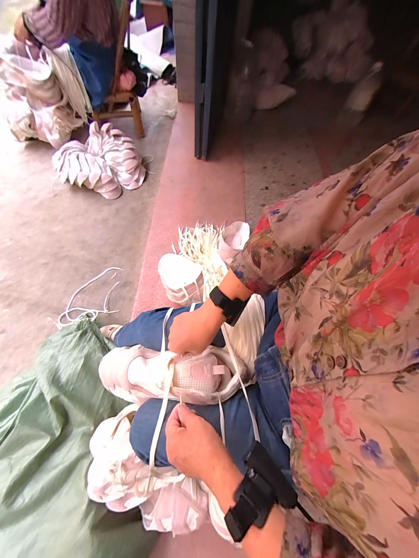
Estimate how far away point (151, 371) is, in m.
0.377
